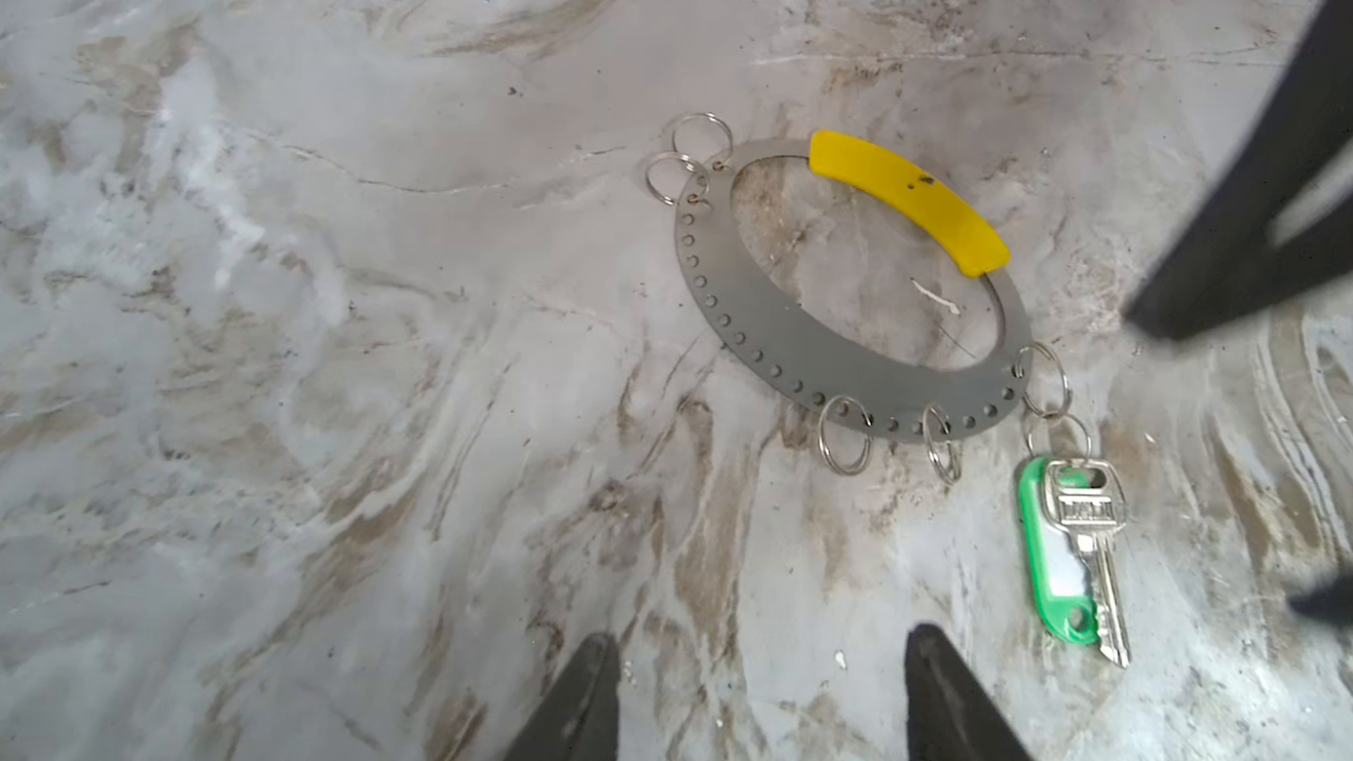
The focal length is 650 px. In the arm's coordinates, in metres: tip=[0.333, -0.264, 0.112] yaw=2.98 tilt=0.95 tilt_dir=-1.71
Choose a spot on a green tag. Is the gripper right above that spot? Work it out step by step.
Green tag: pixel (1065, 605)
Where the gripper would land: (759, 672)
Gap right in the image: about 0.088 m
Gap up in the image: about 0.015 m
Image right, in the arm's axes = (cos(yaw), sin(yaw)) = (cos(2.98), sin(2.98)) = (-0.987, 0.161)
Image up, in the arm's axes = (-sin(yaw), cos(yaw)) = (-0.161, -0.987)
Move = gap right * image right + gap up * image up = 0.088 * (-0.987, 0.161) + 0.015 * (-0.161, -0.987) = (-0.089, -0.001) m
Target = tip + move = (0.333, -0.264) + (-0.089, -0.001) = (0.244, -0.265) m
Distance to move = sqrt((-0.089)^2 + (-0.001)^2) = 0.089 m
Lined up (within 0.02 m)? 0.089 >= 0.02, so no
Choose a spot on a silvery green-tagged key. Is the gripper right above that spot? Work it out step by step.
Silvery green-tagged key: pixel (1084, 504)
Where the gripper would land: (759, 672)
Gap right in the image: about 0.099 m
Gap up in the image: about 0.041 m
Image right, in the arm's axes = (cos(yaw), sin(yaw)) = (cos(2.98), sin(2.98)) = (-0.987, 0.161)
Image up, in the arm's axes = (-sin(yaw), cos(yaw)) = (-0.161, -0.987)
Move = gap right * image right + gap up * image up = 0.099 * (-0.987, 0.161) + 0.041 * (-0.161, -0.987) = (-0.104, -0.025) m
Target = tip + move = (0.333, -0.264) + (-0.104, -0.025) = (0.229, -0.289) m
Distance to move = sqrt((-0.104)^2 + (-0.025)^2) = 0.107 m
Lined up (within 0.02 m)? 0.107 >= 0.02, so no
